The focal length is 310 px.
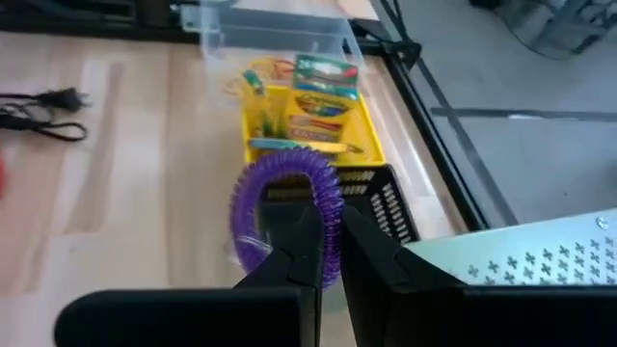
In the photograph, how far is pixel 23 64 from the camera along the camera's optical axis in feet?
1.201

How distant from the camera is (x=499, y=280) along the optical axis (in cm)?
18.5

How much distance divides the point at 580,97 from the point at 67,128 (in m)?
2.993

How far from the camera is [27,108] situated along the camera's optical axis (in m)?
0.329

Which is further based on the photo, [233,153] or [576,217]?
[233,153]

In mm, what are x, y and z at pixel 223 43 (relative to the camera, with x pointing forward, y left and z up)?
(461, 124, 188)

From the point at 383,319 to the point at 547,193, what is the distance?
6.600 ft

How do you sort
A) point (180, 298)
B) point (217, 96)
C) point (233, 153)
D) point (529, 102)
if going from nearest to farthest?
point (180, 298) → point (233, 153) → point (217, 96) → point (529, 102)

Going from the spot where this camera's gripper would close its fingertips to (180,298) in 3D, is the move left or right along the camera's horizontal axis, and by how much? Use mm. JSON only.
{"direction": "left", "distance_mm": 24}

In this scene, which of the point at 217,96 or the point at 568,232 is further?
the point at 217,96

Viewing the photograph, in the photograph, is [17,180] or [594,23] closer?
[17,180]

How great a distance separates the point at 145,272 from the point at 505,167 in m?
1.852

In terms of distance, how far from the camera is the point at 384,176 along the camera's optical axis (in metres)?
0.344

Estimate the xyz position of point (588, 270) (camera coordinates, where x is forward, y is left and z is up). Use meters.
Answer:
(0.204, -0.185, -0.065)

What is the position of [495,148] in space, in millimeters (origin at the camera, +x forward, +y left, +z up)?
(1731, -1044, 123)

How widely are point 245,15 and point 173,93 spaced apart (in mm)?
178

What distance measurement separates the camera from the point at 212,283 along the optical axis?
287 mm

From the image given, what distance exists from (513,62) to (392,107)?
2.427 meters

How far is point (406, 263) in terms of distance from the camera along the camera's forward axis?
6.7 cm

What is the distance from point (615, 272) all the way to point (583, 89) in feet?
9.542

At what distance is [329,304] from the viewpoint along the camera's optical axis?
303mm

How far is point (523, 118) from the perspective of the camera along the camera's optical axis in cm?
195.4

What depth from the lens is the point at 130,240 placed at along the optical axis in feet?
0.953

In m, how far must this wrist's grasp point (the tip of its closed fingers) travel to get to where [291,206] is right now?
0.220

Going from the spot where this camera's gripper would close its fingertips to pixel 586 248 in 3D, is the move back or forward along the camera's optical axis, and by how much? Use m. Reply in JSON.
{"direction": "forward", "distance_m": 0.105}

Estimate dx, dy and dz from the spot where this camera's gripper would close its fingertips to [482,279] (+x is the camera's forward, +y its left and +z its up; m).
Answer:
(0.073, -0.092, -0.045)

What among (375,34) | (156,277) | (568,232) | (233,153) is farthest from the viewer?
(375,34)
